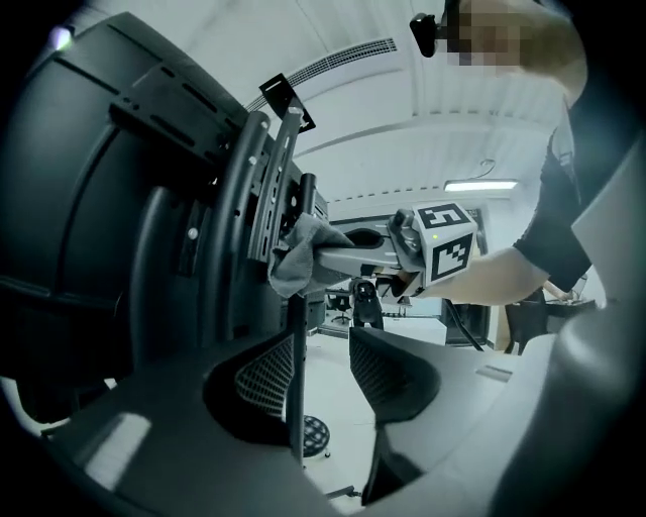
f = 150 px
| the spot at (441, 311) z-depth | 256.0 cm |
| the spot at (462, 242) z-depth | 12.8 cm |
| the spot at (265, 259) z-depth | 30.7 cm |
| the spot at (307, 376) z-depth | 161.8 cm |
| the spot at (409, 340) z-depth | 6.4 cm |
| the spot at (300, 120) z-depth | 42.0 cm |
